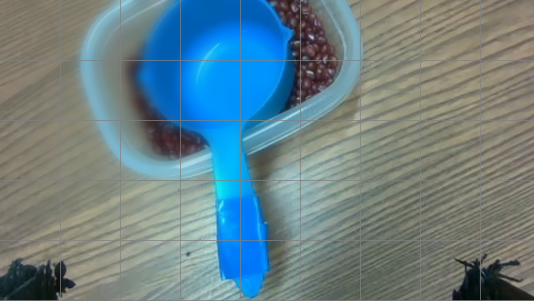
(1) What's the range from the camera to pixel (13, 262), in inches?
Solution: 11.9 inches or so.
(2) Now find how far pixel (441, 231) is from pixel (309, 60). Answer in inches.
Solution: About 5.8 inches, straight-line.
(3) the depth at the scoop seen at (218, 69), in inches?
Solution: About 10.9 inches.
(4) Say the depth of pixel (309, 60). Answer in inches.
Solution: The depth is 10.4 inches.
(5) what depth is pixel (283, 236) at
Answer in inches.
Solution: The depth is 11.5 inches.
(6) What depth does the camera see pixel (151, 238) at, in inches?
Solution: Roughly 11.7 inches.
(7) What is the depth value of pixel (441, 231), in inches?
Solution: 11.2 inches from the camera.
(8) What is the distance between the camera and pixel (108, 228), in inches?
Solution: About 11.8 inches from the camera.
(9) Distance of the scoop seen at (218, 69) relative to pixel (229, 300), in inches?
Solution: Roughly 6.2 inches.
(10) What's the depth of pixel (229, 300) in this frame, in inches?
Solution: 11.3 inches, roughly.
